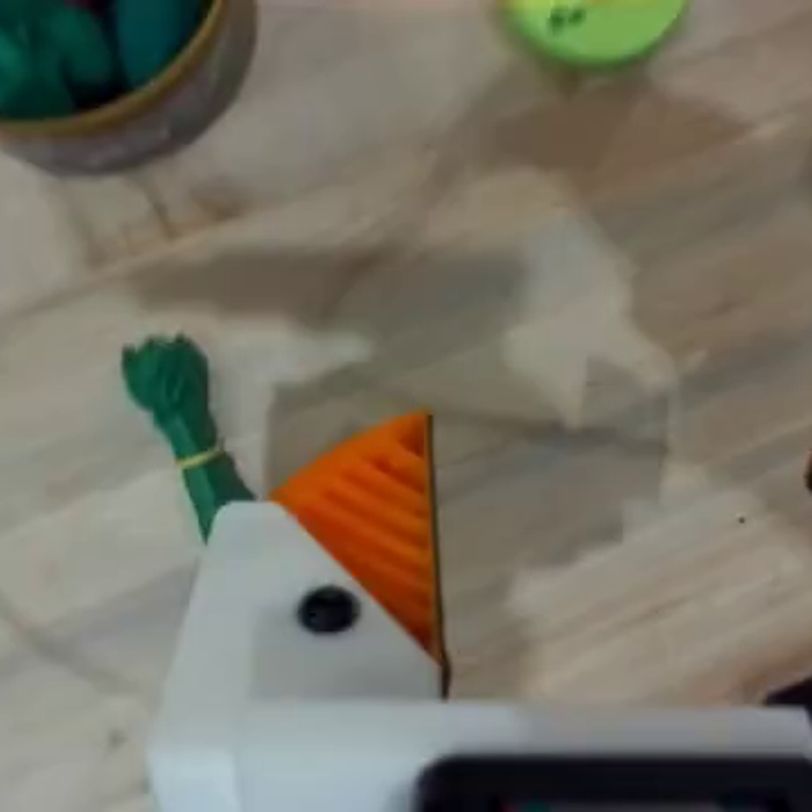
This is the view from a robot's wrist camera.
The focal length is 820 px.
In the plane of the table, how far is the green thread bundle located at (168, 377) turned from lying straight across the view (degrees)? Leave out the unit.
65
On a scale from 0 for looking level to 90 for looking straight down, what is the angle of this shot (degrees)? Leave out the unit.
82
